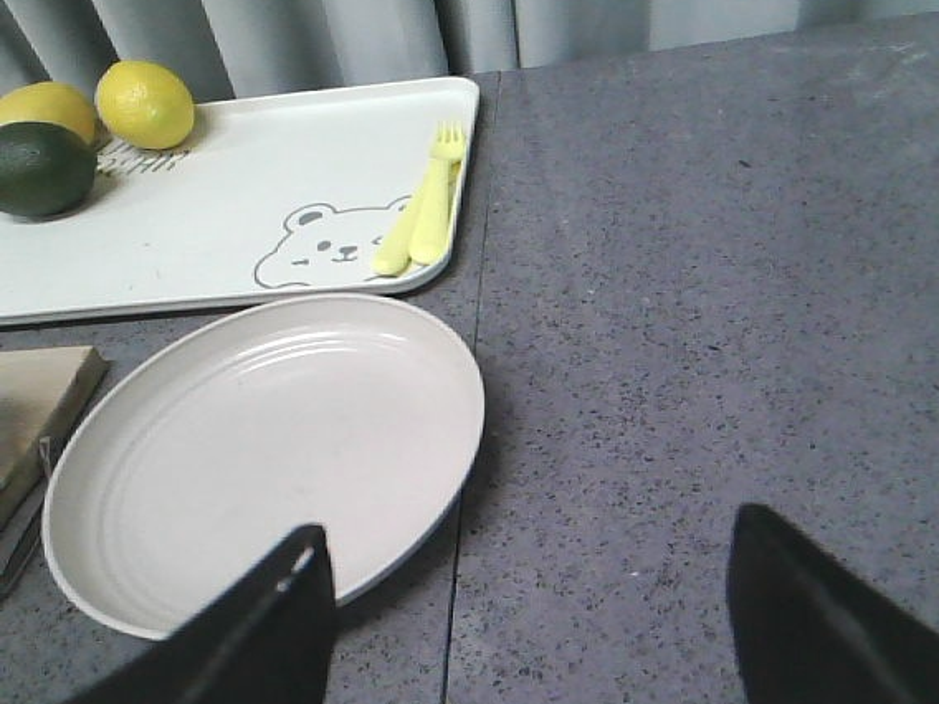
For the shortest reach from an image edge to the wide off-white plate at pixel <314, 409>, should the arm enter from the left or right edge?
Left.
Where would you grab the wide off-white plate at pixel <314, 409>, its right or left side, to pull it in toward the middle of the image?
Right.
